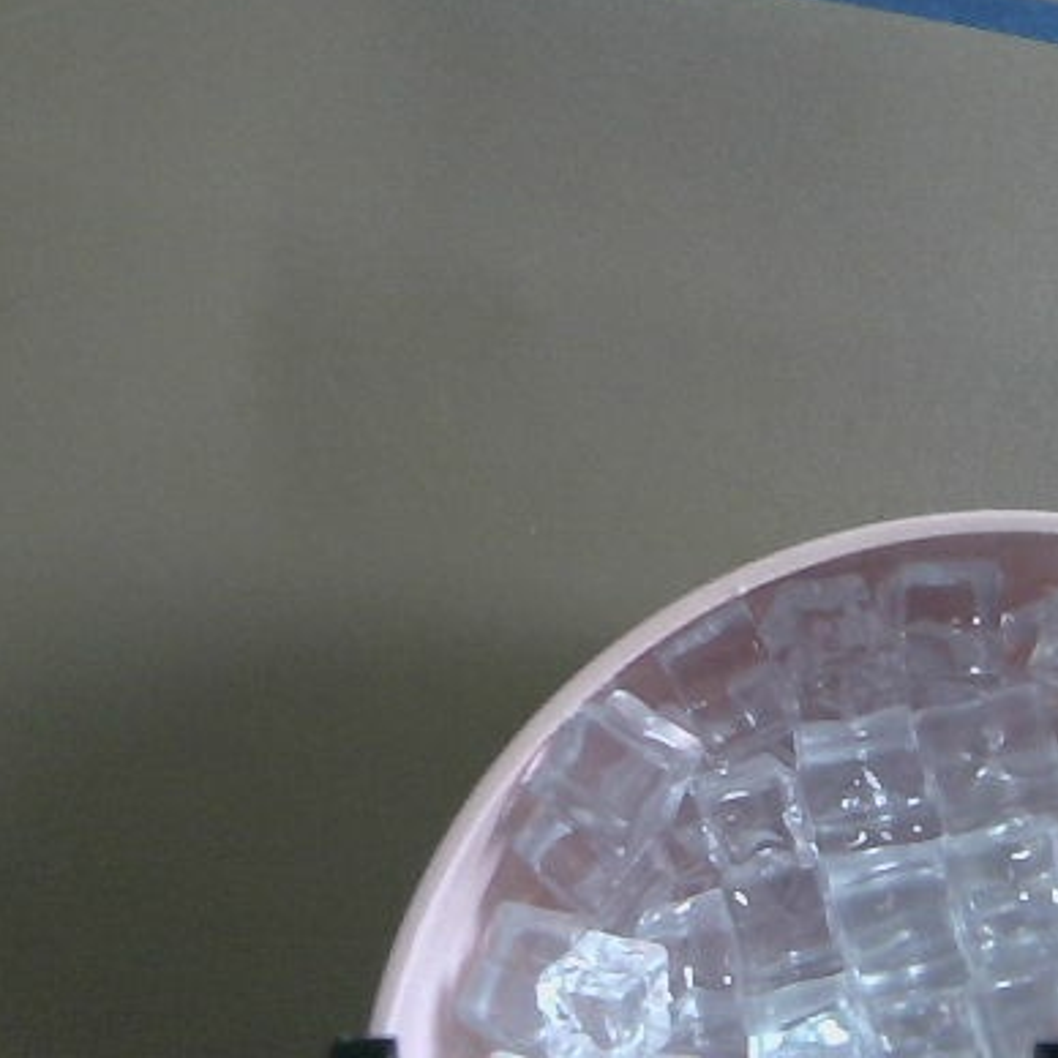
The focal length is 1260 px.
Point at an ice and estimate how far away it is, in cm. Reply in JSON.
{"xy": [603, 996], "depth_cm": 22.8}
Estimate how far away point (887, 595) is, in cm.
24.5
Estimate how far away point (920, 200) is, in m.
0.303
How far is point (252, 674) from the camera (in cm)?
29.2
